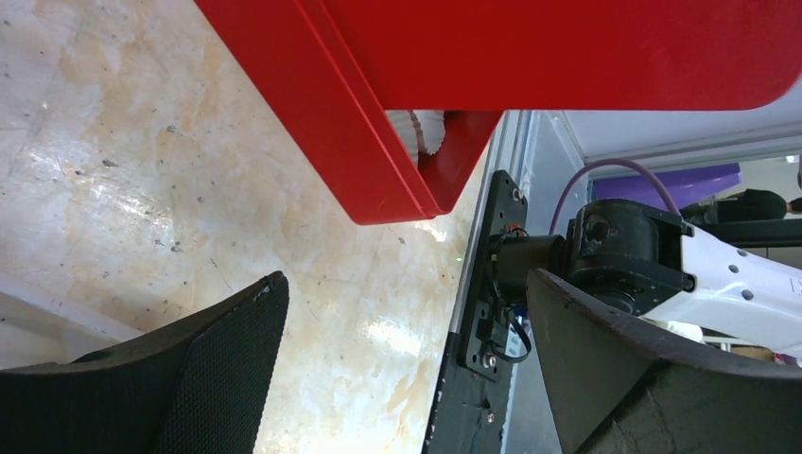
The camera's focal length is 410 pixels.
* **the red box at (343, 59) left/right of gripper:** left
